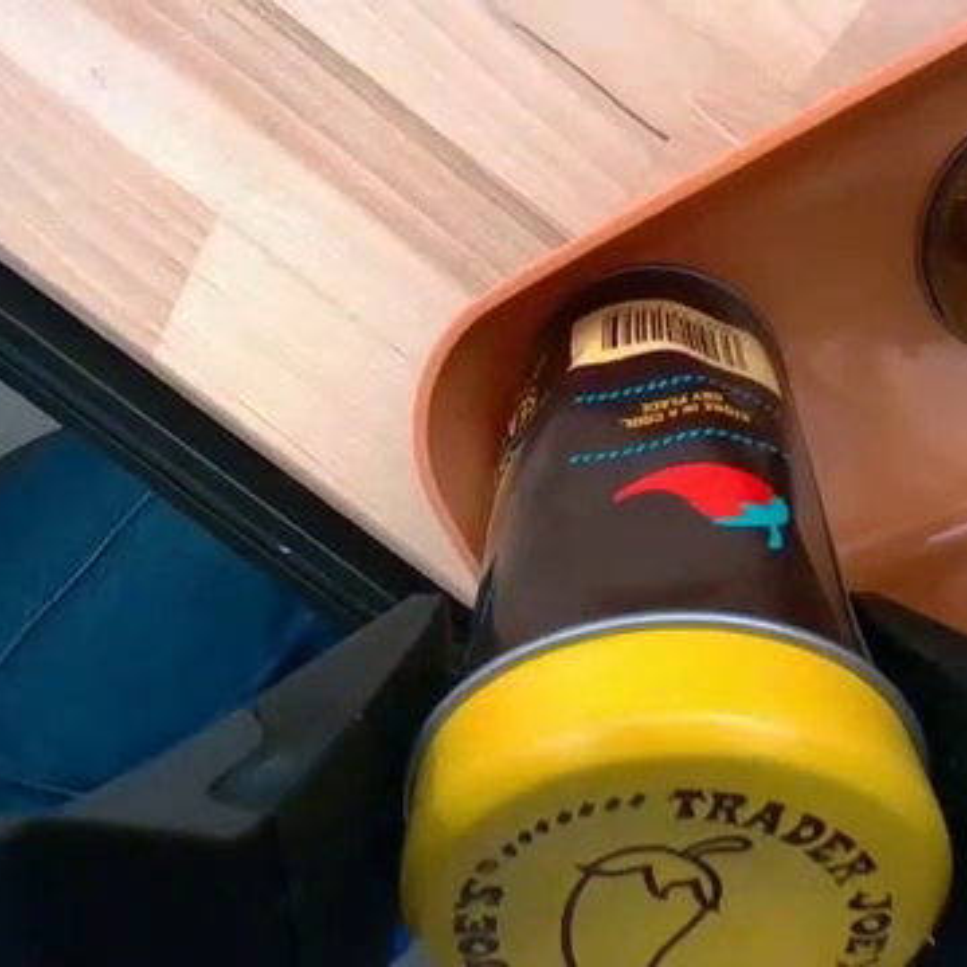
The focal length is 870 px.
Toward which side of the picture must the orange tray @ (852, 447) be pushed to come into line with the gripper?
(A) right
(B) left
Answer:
(B)
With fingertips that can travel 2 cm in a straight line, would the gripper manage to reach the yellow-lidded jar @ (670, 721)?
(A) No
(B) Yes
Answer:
(A)
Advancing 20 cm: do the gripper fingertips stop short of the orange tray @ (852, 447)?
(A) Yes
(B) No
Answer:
(B)
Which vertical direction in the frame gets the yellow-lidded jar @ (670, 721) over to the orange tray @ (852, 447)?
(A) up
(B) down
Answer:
(A)
